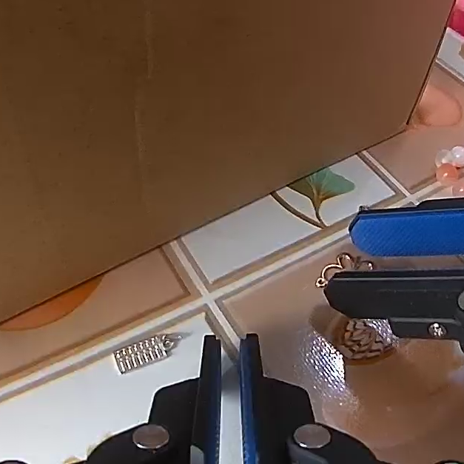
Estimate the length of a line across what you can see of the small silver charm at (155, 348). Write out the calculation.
Physical span ≈ 2.0 cm
Edge pixels: (114, 362), (179, 340)
Span in pixels = √((179 − 114)² + (362 − 340)²) = 69 px
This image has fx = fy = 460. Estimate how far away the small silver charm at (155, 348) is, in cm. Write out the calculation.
Distance = focal length × physical span / span in pixels = 460 × 2.0 / 69 = 13.3 cm
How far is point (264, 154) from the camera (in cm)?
14.9
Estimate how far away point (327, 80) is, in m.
0.140
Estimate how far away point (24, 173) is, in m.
0.098
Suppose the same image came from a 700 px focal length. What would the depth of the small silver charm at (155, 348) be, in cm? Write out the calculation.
Distance = focal length × physical span / span in pixels = 700 × 2.0 / 69 = 20.3 cm
